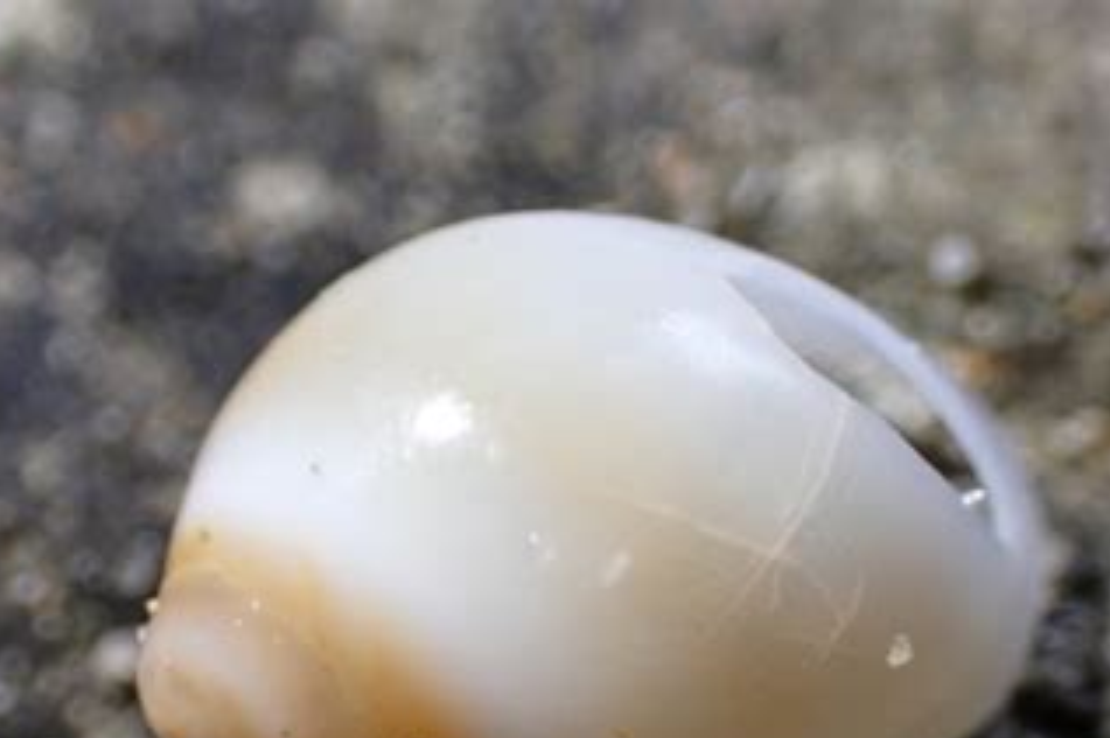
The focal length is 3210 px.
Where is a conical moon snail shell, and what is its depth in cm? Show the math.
Position in the image: (586, 550)
Endpoints: (173, 550), (1041, 557)
Size in pixels = sqrt((1041 - 173)^2 + (557 - 550)^2) = 868 px
Physical size ≈ 1.4 cm
Distance = focal length * physical size / size in pixels = 3210 * 1.4 / 868 = 5.2 cm
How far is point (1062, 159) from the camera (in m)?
0.063
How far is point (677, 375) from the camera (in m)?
0.051
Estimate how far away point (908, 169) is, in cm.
6.3
